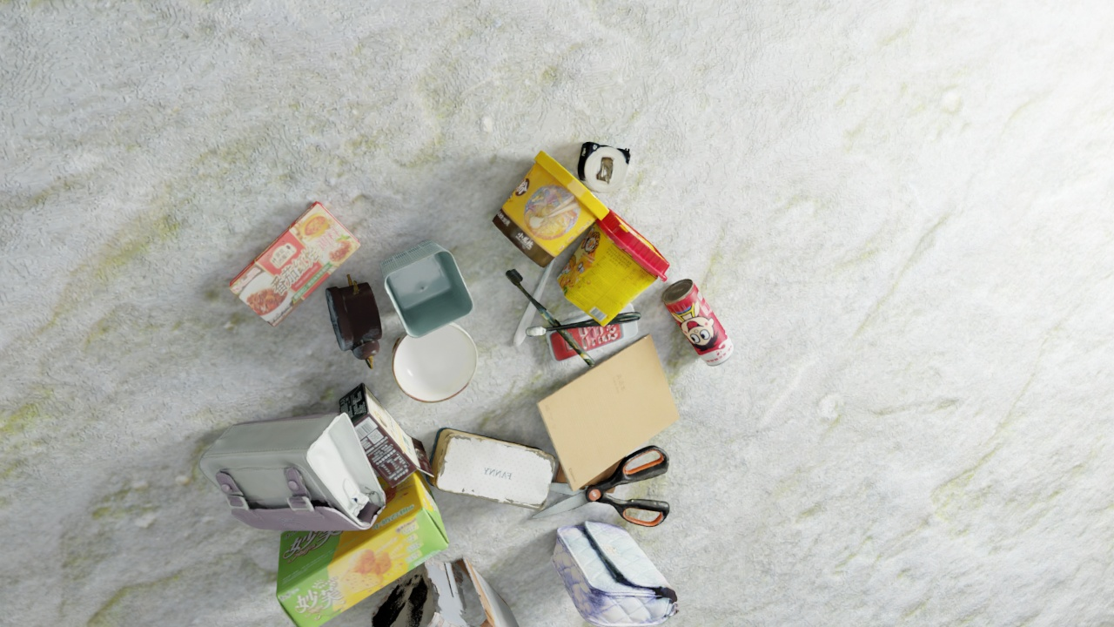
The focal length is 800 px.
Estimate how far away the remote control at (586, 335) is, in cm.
115.1
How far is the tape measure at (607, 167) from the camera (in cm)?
108.5
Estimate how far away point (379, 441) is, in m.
1.020
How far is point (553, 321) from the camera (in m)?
1.104
